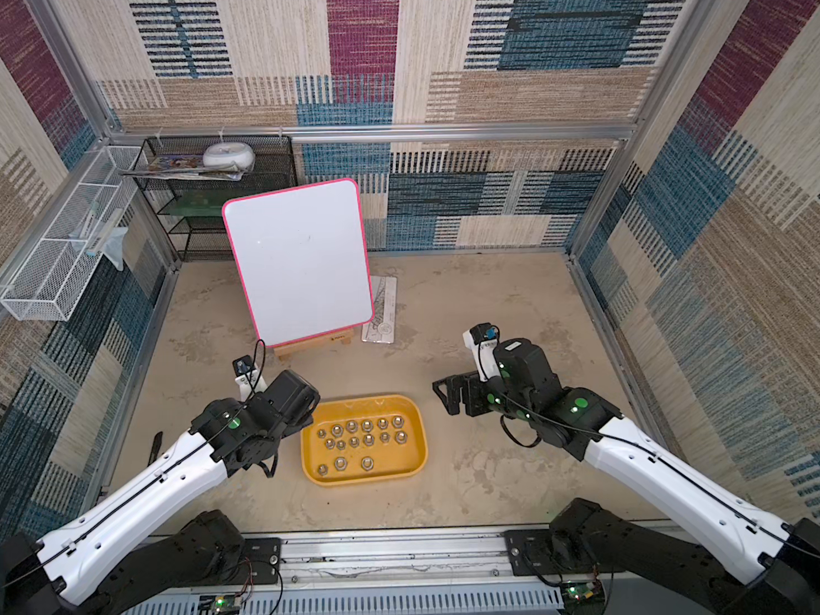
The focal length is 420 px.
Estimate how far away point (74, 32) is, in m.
0.800
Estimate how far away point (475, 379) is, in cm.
69.2
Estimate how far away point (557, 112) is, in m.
0.947
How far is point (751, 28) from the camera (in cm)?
70.1
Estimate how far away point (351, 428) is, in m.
0.898
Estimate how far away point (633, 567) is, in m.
0.572
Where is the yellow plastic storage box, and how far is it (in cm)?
(368, 439), 87.8 cm
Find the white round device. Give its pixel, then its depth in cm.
(235, 155), 90.1 cm
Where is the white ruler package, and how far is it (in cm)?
(380, 328), 105.5 cm
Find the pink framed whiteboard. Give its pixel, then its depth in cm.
(306, 258), 89.3 cm
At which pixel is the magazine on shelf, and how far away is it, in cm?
(165, 168), 92.5 cm
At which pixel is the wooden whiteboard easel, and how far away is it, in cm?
(351, 337), 101.6 cm
